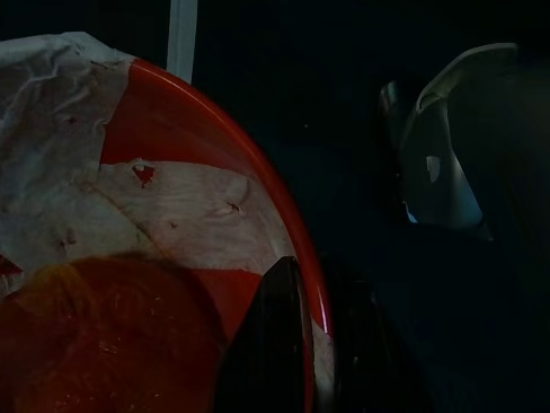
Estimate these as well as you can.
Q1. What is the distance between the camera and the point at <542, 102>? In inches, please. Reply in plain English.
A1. The depth of the point at <542, 102> is 6.6 inches.

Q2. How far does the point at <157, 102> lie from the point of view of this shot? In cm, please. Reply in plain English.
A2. Seen from the camera, the point at <157, 102> lies at a depth of 10.3 centimeters.

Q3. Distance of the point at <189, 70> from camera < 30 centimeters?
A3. No

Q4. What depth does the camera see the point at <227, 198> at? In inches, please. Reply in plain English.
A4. In camera coordinates, the point at <227, 198> has a depth of 5.1 inches.

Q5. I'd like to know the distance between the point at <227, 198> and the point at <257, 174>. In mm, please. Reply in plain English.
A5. A string stretched from the point at <227, 198> to the point at <257, 174> would measure 43 millimeters.

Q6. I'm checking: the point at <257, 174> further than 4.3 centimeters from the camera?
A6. Yes

